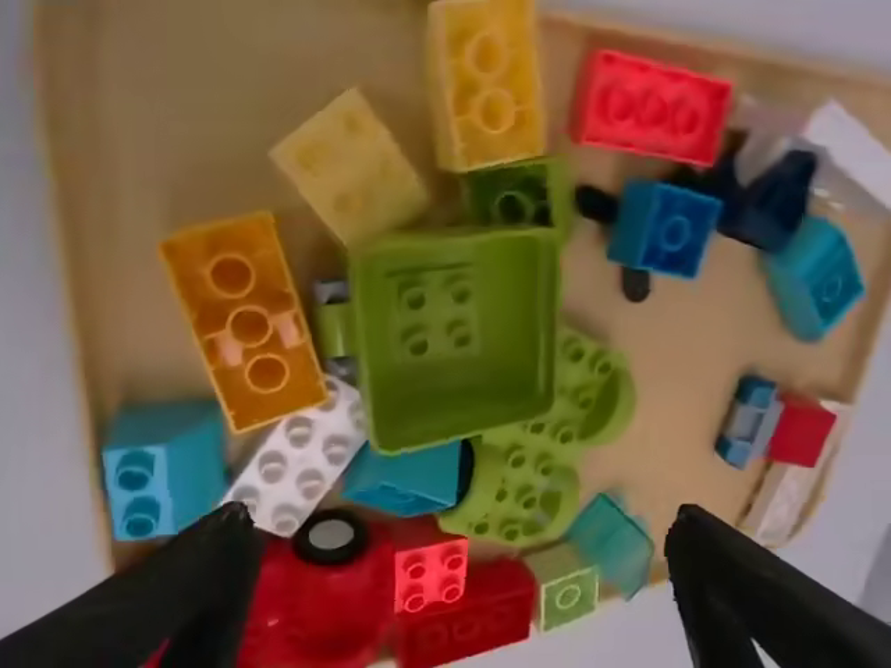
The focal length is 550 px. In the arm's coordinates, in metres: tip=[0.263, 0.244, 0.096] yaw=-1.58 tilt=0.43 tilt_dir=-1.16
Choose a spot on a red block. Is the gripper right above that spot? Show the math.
Red block: pixel (638, 105)
Where the gripper would land: (351, 378)
Offset right in the picture ≈ 0.119 m
Offset up in the picture ≈ 0.088 m
Picture right, in the arm's axes = (cos(yaw), sin(yaw)) = (cos(-1.58), sin(-1.58)) = (-0.009, -1.000)
Picture up, in the arm's axes = (-sin(yaw), cos(yaw)) = (1.000, -0.009)
Move = offset right × picture right + offset up × picture up = 0.119 × (-0.009, -1.000) + 0.088 × (1.000, -0.009) = (0.087, -0.120) m
Goal = tip + move = (0.263, 0.244) + (0.087, -0.120) = (0.350, 0.124) m
Distance to move = √(0.087² + (-0.120)²) = 0.148 m
Lined up (within 0.02 m)? 0.148 ≥ 0.02, so no
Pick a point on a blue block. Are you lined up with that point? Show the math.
Blue block: pixel (164, 448)
Where the gripper would land: (351, 378)
Offset right in the picture ≈ -0.057 m
Offset up in the picture ≈ -0.020 m
Picture right, in the arm's axes = (cos(yaw), sin(yaw)) = (cos(-1.58), sin(-1.58)) = (-0.009, -1.000)
Picture up, in the arm's axes = (-sin(yaw), cos(yaw)) = (1.000, -0.009)
Move = offset right × picture right + offset up × picture up = -0.057 × (-0.009, -1.000) + (-0.020) × (1.000, -0.009) = (-0.019, 0.057) m
Goal = tip + move = (0.263, 0.244) + (-0.019, 0.057) = (0.244, 0.301) m
Distance to move = √((-0.019)² + 0.057²) = 0.060 m
Lined up (within 0.02 m)? 0.060 ≥ 0.02, so no
